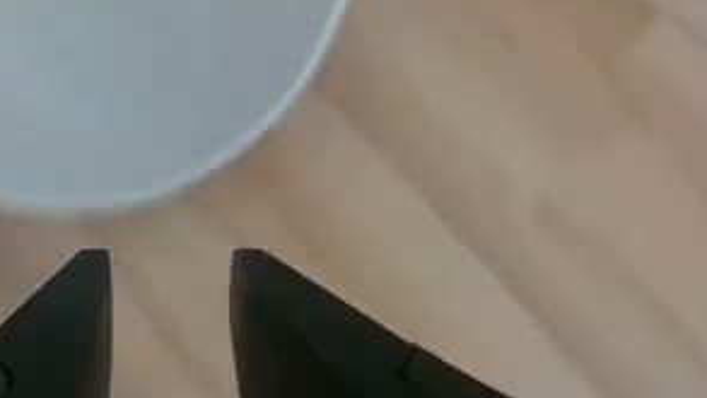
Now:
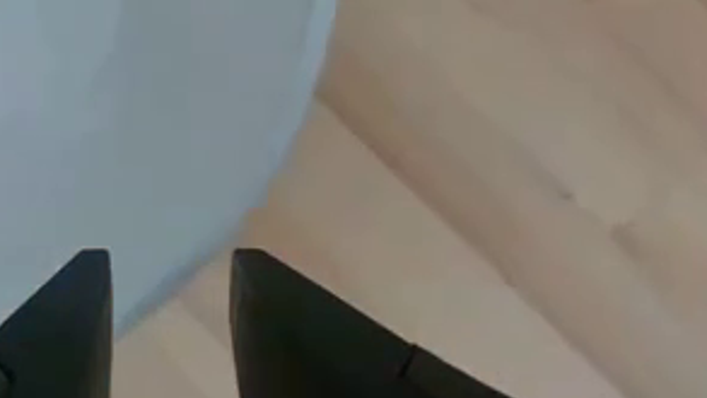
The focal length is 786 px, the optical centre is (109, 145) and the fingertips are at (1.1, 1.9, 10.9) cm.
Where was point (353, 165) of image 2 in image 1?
[351, 149]
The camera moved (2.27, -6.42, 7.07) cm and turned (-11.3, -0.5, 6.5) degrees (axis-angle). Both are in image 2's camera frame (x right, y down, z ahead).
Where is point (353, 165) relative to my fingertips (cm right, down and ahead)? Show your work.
Same point in image 1: (351, 149)
Lens distortion: small
Corrected for the turn = (351, 149) rotated by (11.3, 0.5, -6.5) degrees = (354, -37)
Parallax in y = -37 - 165 = -202 px
Pixels from centre = -37 - 145 = -182 px
Depth = (focal length × move down - pixels from centre × move ahead) / parallax = (786 × (-6.42) - (-182) × 7.07) / (-202) = (-5046.12 - (-1286.74)) / (-202) = -3759.38 / (-202) = 18.6 cm
Right of the camera = (x - centre x) × depth / focal length = (353 - 109) × 18.6 / 786 = 5.8 cm
Down from the camera = (y - centre y) × depth / focal length = (165 - 145) × 18.6 / 786 = 0.5 cm
Offset = (right, down, depth) - fingertips = (5.8, 0.5, 18.6) - (1.1, 1.9, 10.9) = (4.7, -1.4, 7.7) cm
Would closing now pinch that exact spot? no
